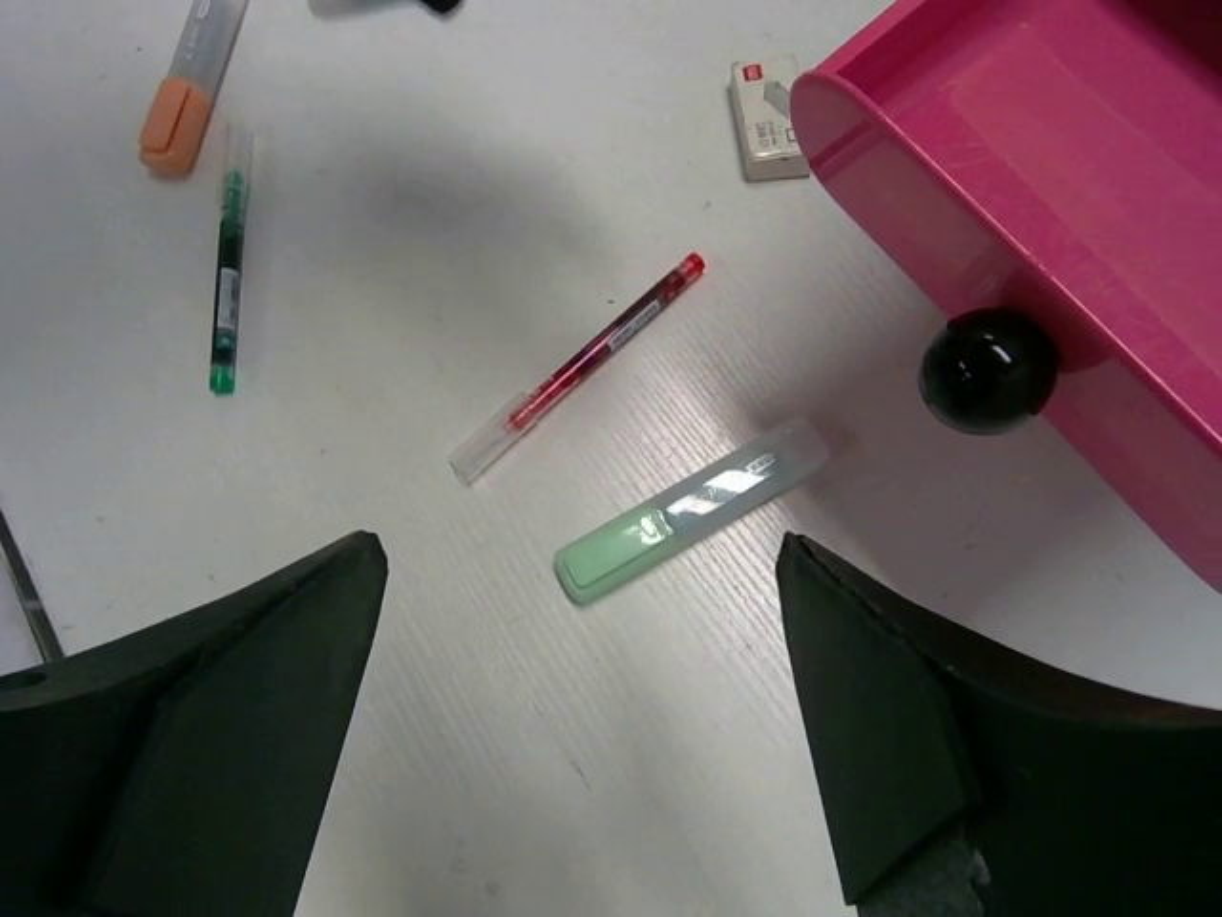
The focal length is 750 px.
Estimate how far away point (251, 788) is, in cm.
9.7
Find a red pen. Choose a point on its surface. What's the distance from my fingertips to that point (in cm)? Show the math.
Where the fingertips would meet: at (579, 553), depth ≈ 14.9 cm
Red pen: at (520, 415), depth ≈ 31.9 cm
Ahead = object depth − fingertip depth = 31.9 − 14.9 = 17.0 cm
Right of the fingertips ≈ -3.3 cm
Down from the fingertips ≈ -4.0 cm
Distance = √(ahead² + right² + down²) = √(17.0² + (-3.3)² + (-4.0)²) = 17.8 cm
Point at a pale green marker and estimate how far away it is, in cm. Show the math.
Position in the image: (757, 472)
Opposite edges: (561, 584), (820, 437)
Size in pixels = √((820 − 561)² + (584 − 437)²) = 298 px
Physical size ≈ 12.0 cm
Distance from the camera = focal length × physical size ÷ size in pixels = 750 × 12.0 ÷ 298 = 30.2 cm
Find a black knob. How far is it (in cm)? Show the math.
Position in the image: (990, 363)
Opposite edges: (989, 310), (989, 432)
Size in pixels = 432 − 310 = 122 px
Physical size ≈ 3.0 cm
Distance from the camera = focal length × physical size ÷ size in pixels = 750 × 3.0 ÷ 122 = 18.4 cm
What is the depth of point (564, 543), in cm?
31.0
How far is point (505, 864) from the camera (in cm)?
27.9
